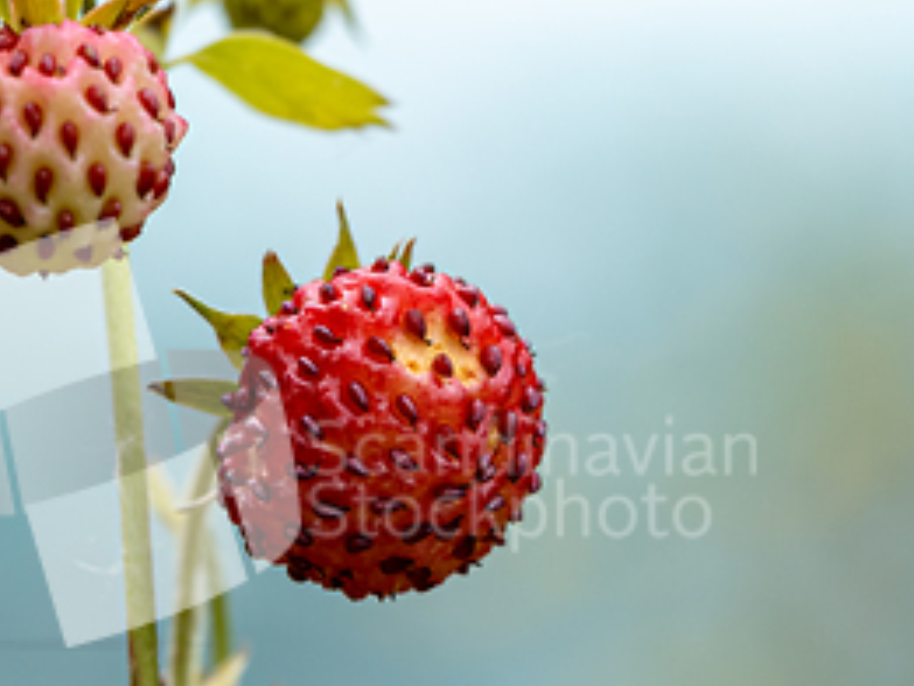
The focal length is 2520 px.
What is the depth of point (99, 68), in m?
0.109
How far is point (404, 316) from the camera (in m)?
0.118
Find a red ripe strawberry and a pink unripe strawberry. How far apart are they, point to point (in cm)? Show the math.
Red ripe strawberry: pixel (383, 432), depth ≈ 11.4 cm
Pink unripe strawberry: pixel (43, 117), depth ≈ 10.7 cm
Difference in the image plane ≈ 2.0 cm
Depth difference = 11.4 - 10.7 = 0.7 cm
Distance = sqrt(difference in the image plane^2 + depth difference^2) = sqrt(2.0^2 + 0.7^2) = 2.1 cm
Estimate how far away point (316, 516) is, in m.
0.114
